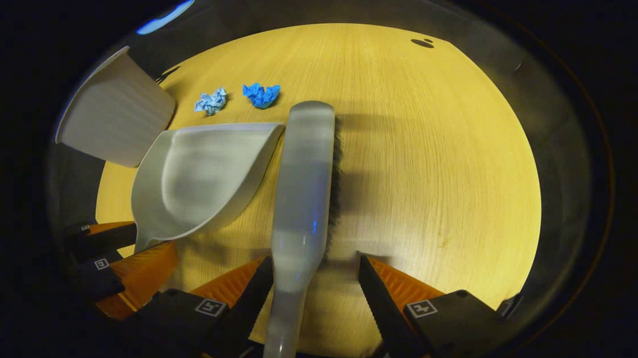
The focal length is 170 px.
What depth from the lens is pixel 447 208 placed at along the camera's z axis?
13.9cm

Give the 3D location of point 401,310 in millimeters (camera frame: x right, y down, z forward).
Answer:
(46, 75, 54)

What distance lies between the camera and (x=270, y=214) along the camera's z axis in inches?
6.30

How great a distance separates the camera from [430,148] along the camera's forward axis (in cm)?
16.1

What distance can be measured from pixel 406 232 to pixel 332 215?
2.93 inches

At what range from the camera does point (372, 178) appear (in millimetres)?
159

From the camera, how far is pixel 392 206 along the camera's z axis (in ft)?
0.49

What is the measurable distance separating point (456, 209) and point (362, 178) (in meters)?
0.12

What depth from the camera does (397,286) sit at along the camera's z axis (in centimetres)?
8.0

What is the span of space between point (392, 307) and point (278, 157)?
17.6 centimetres

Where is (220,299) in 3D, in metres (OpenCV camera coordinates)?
(-0.057, 0.075, 0.060)

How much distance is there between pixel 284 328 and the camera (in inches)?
3.35

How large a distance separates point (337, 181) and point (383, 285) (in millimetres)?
111

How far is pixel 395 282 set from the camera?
0.281ft

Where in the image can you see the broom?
[302,189]

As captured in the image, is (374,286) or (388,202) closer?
(374,286)

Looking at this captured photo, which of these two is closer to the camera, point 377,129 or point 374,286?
point 374,286
